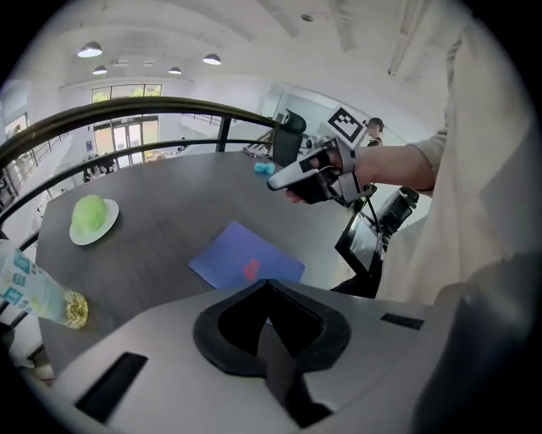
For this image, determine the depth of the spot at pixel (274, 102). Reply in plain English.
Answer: 322.1 cm from the camera.
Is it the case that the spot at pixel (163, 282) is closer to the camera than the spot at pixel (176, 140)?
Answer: Yes.
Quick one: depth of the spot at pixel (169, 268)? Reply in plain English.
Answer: It's about 20.2 cm away.
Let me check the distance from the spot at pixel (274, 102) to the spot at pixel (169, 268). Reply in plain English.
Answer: About 480.4 cm.
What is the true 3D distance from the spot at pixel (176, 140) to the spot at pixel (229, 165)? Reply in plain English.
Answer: approx 33.0 cm
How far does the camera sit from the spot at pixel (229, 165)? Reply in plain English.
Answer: It's roughly 58.9 cm from the lens.
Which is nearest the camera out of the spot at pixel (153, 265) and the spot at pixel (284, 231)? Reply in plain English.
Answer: I'd say the spot at pixel (153, 265).
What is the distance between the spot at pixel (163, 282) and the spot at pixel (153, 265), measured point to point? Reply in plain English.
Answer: That's roughly 4.2 cm.
